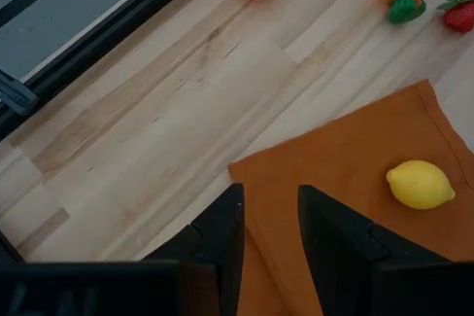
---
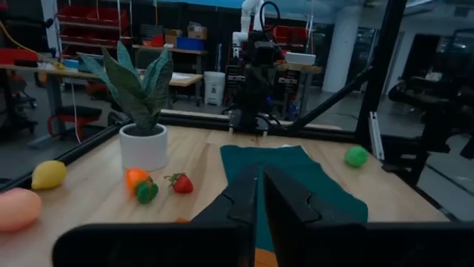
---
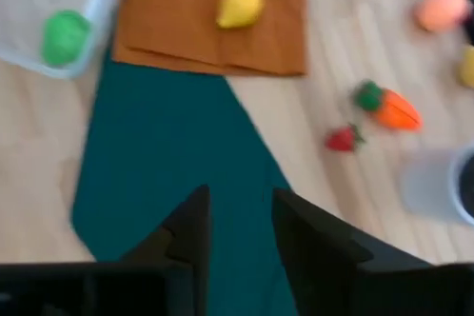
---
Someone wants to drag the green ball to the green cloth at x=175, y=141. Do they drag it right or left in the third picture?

Right.

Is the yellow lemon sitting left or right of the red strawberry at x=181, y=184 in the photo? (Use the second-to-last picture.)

Left.

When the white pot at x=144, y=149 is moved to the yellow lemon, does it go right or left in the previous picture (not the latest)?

Left.

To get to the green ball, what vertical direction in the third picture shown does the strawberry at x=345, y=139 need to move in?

Up.

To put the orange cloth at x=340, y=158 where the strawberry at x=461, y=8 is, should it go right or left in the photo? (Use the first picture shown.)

Right.

